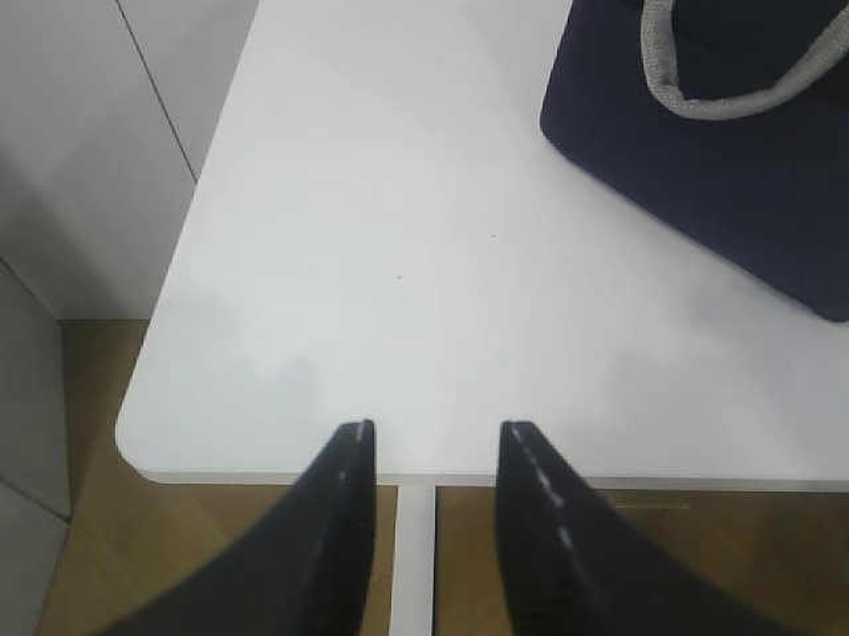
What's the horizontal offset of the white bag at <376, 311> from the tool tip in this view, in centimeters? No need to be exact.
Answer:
Not visible.
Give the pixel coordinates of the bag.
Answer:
<717, 147>
